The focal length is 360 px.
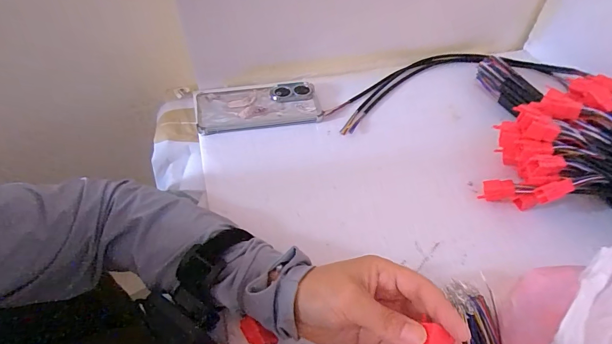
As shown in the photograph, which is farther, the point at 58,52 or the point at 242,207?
the point at 58,52

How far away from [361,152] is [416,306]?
0.226m

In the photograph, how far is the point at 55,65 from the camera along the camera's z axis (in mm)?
536

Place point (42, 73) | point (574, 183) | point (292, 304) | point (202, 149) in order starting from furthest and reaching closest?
point (42, 73), point (202, 149), point (574, 183), point (292, 304)

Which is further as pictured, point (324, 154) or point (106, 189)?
point (324, 154)

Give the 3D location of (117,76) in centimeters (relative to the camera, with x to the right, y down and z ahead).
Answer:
(-29.5, -14.9, 55.6)

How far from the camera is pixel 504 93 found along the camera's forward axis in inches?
19.83

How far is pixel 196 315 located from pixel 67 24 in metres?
0.441

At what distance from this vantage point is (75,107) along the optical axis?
587 mm

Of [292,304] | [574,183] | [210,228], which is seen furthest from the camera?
[574,183]

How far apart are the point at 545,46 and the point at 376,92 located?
1.065 ft

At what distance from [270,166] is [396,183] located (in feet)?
0.500

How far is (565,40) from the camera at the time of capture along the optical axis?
1.930 ft

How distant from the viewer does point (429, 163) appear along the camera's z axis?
1.453ft

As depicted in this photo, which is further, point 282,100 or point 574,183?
point 282,100

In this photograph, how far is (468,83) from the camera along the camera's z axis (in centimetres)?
54.0

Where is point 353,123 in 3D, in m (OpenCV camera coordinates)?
(0.063, -0.065, 0.475)

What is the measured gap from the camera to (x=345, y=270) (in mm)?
265

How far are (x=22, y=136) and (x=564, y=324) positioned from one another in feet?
2.481

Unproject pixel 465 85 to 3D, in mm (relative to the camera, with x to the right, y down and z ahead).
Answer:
(241, -131, 539)

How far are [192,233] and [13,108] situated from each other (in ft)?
1.567

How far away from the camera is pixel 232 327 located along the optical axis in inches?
12.42

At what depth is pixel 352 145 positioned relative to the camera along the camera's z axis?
1.495ft
